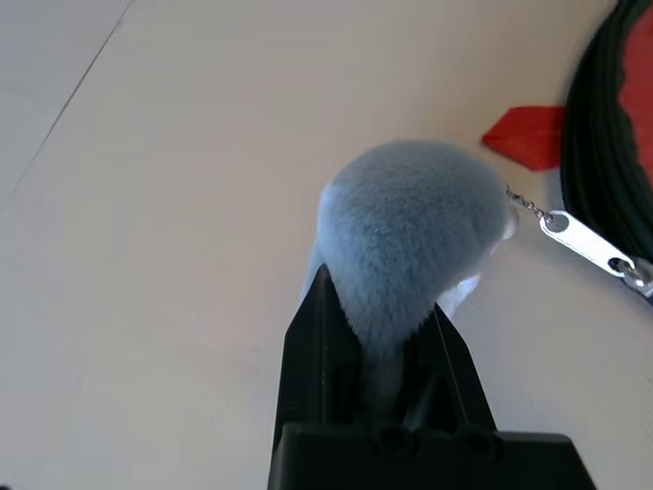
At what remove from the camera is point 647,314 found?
0.119 meters

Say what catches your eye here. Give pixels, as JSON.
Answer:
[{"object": "fluffy pull charm", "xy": [407, 224]}]

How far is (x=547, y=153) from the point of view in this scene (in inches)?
5.52

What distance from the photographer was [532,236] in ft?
0.456

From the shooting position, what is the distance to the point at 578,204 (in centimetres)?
12.9

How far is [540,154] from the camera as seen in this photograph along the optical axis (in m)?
0.141

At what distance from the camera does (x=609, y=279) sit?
126mm

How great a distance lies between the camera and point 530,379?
0.126m

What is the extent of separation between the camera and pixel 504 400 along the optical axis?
0.416 ft
